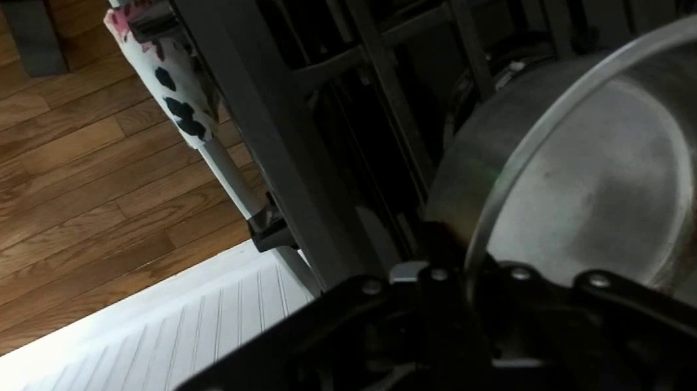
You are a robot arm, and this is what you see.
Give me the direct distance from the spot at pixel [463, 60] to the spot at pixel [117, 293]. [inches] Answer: Between the spot at pixel [463, 60] and the spot at pixel [117, 293], the distance is 47.6 in.
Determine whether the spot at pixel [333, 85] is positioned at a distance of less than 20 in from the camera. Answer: Yep
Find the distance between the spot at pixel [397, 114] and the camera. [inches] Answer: The scene depth at the spot at pixel [397, 114] is 10.2 in.
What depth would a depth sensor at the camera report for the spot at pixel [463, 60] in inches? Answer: In this image, the depth of the spot at pixel [463, 60] is roughly 10.6 in.
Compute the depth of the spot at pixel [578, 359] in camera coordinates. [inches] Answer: The spot at pixel [578, 359] has a depth from the camera of 3.4 in.
